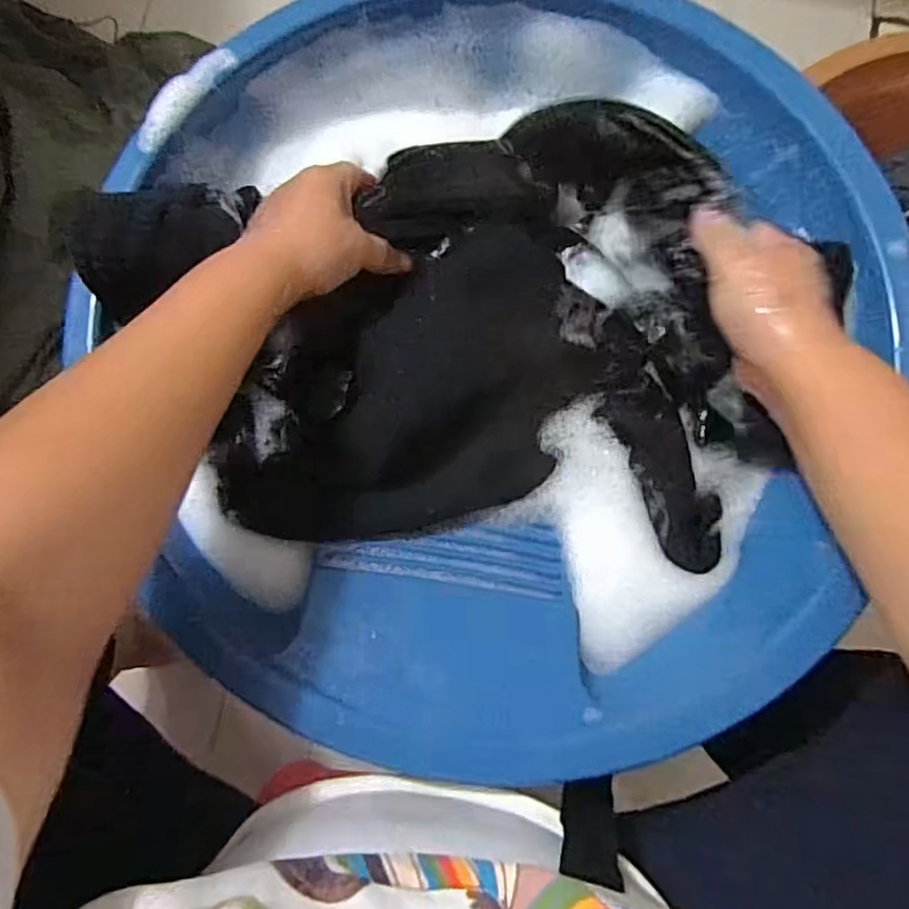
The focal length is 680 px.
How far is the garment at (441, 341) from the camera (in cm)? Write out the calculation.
Opposite edges: (69, 206), (732, 206)
Actual size ~ 40.8 cm
Size in pixels = 732 - 69 = 663 px
Depth = focal length * actual size / size in pixels = 680 * 40.8 / 663 = 41.8 cm
